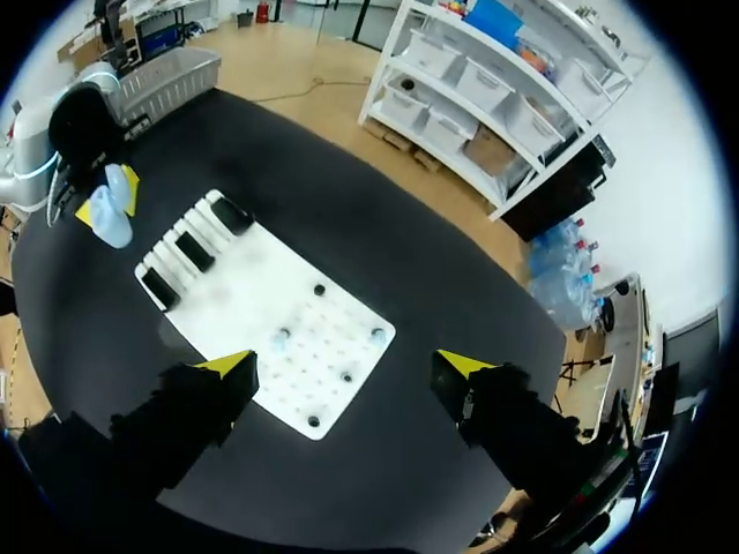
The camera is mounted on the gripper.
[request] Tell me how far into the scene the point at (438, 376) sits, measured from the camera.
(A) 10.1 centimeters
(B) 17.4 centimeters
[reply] A
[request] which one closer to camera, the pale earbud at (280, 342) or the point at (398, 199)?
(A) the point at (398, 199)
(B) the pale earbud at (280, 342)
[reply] B
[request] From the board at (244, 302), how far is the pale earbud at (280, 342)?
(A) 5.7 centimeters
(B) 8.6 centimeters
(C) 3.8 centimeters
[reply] A
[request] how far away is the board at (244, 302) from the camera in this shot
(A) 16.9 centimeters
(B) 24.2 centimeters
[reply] B
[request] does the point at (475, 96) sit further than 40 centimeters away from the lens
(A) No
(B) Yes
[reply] B
